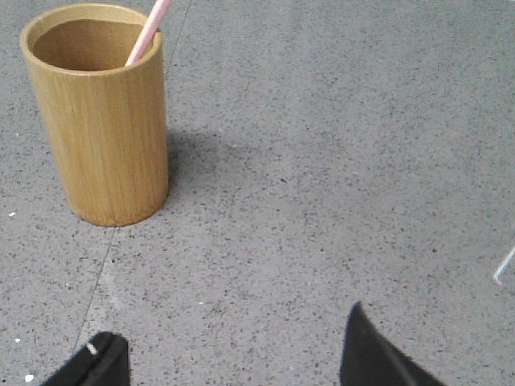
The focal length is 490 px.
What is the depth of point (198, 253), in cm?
35.7
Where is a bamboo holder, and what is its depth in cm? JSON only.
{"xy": [102, 109], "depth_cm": 28.8}
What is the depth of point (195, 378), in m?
0.298
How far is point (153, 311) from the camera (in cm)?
32.6
